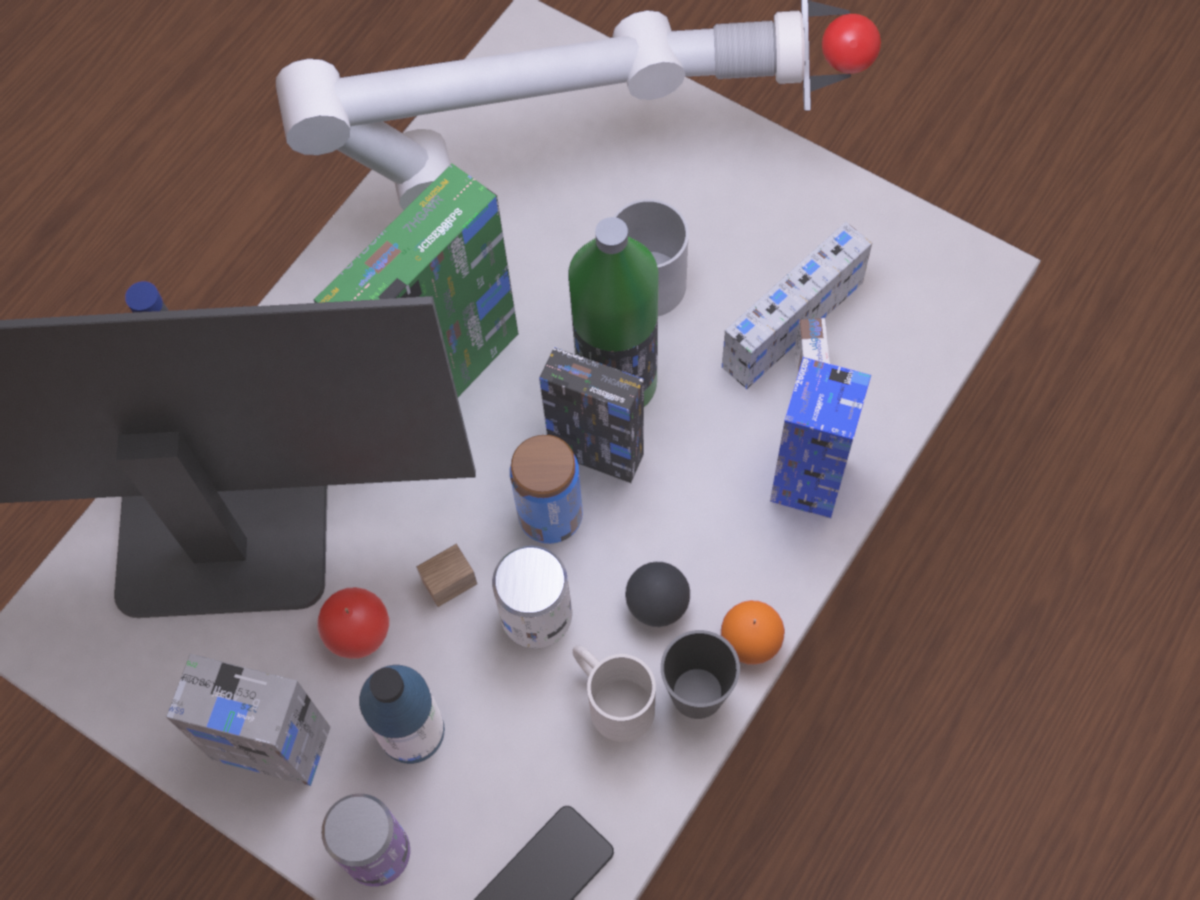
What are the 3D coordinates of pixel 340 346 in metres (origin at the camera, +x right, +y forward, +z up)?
(-0.213, 1.322, 0.085)

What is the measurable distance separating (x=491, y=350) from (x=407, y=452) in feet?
0.900

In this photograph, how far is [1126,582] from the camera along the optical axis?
2.324 metres

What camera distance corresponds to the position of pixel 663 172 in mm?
1882

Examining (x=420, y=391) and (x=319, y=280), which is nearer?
(x=420, y=391)

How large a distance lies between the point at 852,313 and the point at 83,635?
0.896 meters

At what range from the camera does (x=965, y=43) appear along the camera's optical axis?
2.719 meters

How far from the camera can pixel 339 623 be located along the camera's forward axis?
1600 millimetres

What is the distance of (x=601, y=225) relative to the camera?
1.492 meters

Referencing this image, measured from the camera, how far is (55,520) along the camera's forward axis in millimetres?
2410

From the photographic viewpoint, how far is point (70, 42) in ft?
9.093

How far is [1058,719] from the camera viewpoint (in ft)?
7.368

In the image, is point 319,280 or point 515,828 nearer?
point 515,828

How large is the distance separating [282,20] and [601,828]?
5.665 feet

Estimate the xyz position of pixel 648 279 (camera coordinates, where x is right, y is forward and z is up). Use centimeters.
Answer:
(4.6, 154.2, 16.3)

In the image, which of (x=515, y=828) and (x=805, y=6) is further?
(x=805, y=6)

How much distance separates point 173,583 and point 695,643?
550 millimetres
